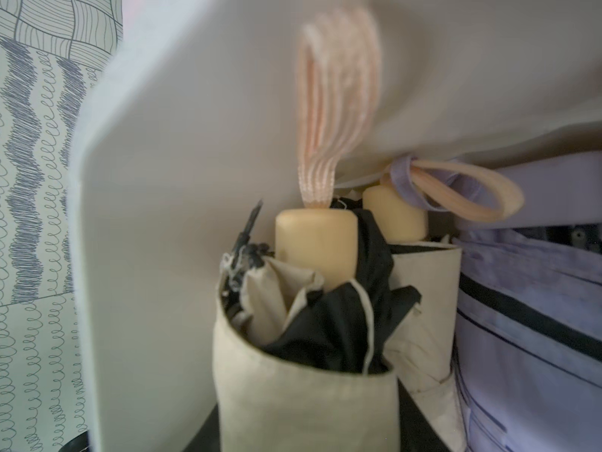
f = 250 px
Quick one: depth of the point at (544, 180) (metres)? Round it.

~0.09 metres

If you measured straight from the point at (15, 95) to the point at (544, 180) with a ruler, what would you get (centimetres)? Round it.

~60 centimetres

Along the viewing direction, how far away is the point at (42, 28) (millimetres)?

~389 millimetres

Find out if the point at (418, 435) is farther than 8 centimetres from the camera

No

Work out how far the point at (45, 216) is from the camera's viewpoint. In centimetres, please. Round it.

~41 centimetres

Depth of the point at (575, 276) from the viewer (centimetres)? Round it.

~9 centimetres

